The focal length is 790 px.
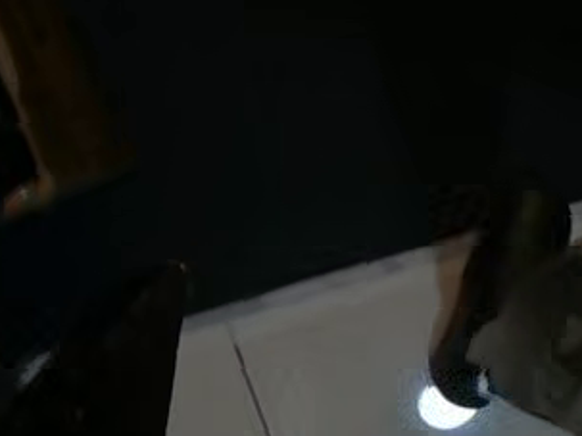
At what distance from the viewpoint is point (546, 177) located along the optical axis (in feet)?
2.059

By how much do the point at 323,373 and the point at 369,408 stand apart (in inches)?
2.04

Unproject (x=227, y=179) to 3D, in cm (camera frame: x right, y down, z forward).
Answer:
(-5.1, -3.2, 65.8)

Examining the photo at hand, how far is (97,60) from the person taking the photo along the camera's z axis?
65.0 cm

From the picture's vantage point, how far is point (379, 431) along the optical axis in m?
0.689

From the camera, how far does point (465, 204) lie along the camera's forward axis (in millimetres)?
641

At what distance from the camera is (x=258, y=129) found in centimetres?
64.6

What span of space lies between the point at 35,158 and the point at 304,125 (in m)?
0.211

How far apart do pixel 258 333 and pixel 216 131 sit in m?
0.176

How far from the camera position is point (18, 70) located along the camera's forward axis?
527 mm

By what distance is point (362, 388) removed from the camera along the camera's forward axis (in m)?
0.684

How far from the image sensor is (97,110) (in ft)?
2.091

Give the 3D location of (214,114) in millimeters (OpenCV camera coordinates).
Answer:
(-61, -85, 648)

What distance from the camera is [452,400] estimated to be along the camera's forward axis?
67.3 cm

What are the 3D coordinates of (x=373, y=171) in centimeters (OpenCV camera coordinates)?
(6.9, -3.8, 64.4)

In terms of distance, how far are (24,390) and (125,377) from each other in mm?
11
